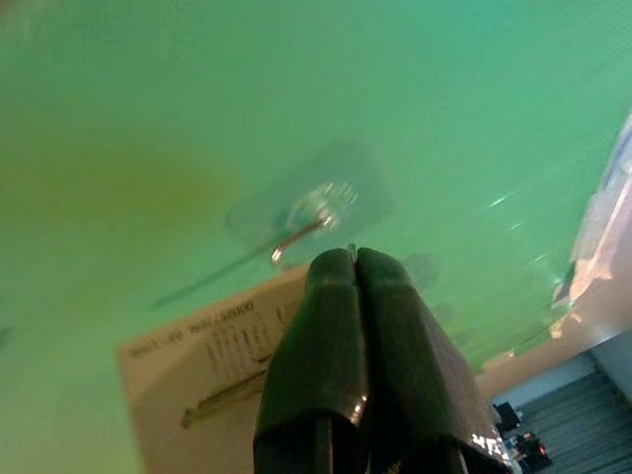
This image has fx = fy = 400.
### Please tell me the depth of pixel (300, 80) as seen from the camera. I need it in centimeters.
9.8 centimeters

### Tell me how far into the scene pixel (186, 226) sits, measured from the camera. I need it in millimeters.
118 millimeters

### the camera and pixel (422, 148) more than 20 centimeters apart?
no

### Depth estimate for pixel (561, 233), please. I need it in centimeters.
24.2 centimeters

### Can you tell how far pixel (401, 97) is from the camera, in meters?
0.112 meters

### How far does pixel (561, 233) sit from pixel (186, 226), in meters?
0.223 meters

